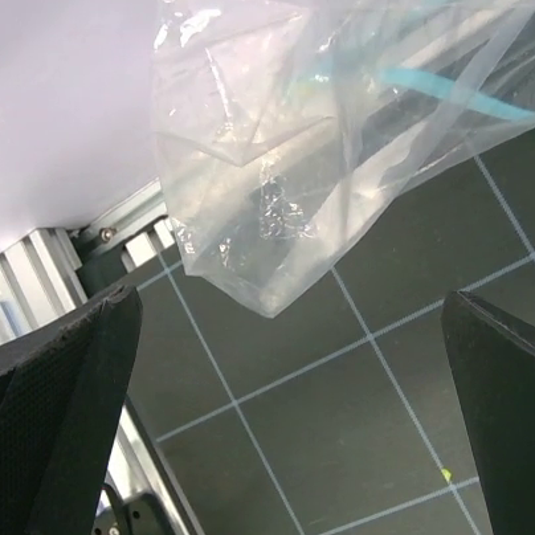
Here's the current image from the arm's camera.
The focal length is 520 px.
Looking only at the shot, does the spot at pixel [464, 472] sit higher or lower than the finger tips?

Lower

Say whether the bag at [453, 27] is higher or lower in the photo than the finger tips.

Higher

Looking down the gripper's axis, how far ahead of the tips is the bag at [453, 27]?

About 18.5 centimeters

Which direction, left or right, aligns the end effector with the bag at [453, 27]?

Right

